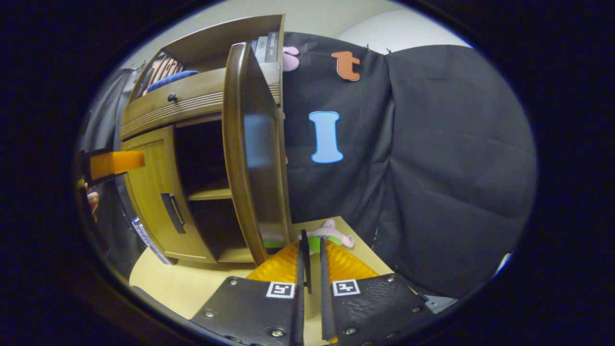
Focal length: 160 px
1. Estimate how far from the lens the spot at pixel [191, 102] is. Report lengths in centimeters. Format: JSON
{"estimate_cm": 24.3}
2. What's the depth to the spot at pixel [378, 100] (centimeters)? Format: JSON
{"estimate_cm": 76.3}
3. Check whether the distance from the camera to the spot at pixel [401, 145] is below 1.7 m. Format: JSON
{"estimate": true}
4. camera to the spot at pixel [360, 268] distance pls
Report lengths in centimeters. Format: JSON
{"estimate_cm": 8.4}
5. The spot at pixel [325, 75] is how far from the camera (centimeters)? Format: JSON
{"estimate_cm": 68.8}
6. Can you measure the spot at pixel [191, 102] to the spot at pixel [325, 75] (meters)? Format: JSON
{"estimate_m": 0.738}
